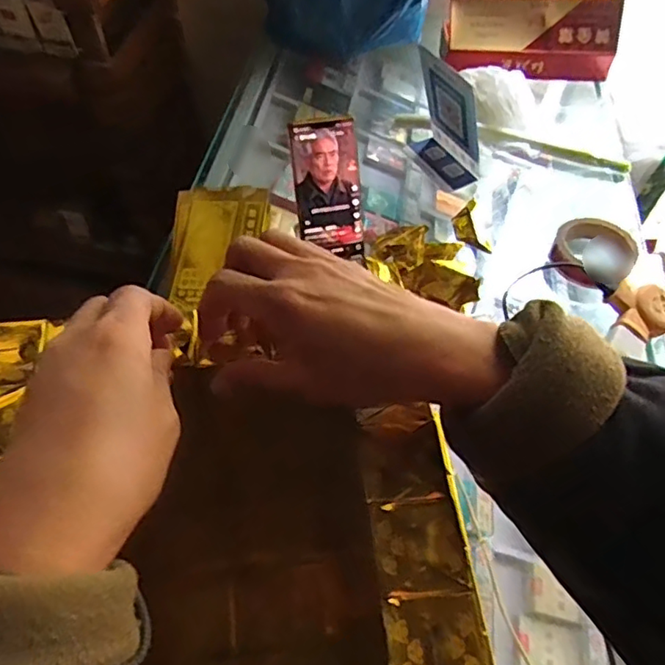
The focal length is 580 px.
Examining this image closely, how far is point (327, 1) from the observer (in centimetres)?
92.0

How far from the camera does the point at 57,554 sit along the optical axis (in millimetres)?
190

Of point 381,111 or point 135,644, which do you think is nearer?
point 135,644

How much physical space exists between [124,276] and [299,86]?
622mm

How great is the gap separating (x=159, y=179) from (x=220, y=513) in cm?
85.9

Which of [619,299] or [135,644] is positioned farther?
[619,299]

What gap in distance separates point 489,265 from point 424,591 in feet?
2.704

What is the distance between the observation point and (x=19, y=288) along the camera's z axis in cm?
148.9

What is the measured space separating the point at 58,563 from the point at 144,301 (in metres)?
0.127

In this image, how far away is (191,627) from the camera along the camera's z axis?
47.0 cm

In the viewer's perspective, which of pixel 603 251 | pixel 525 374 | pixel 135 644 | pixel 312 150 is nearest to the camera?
pixel 135 644

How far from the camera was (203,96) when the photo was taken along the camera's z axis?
4.099 feet

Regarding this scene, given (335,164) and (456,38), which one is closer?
(335,164)

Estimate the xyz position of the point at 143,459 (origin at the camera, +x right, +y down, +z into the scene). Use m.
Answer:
(-0.074, 0.050, 0.229)

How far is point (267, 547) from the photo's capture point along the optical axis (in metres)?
0.511

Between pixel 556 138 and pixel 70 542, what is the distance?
1.225 meters

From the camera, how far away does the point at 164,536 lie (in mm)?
483

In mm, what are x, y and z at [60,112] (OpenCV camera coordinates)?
(-506, -409, 1084)

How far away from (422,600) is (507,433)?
0.083 m

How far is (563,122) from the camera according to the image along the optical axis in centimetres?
115.7

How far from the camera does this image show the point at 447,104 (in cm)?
76.5

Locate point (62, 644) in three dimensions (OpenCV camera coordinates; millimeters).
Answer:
(-79, 91, 171)

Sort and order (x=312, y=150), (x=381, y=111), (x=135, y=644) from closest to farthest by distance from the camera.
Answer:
(x=135, y=644), (x=312, y=150), (x=381, y=111)
